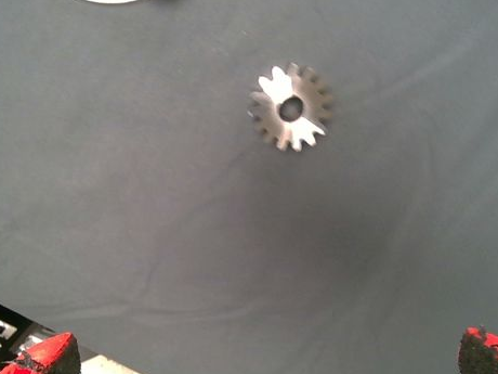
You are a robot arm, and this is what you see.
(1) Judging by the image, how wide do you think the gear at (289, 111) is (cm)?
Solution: 4.5 cm.
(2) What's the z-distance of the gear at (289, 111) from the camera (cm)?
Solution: 25.8 cm.
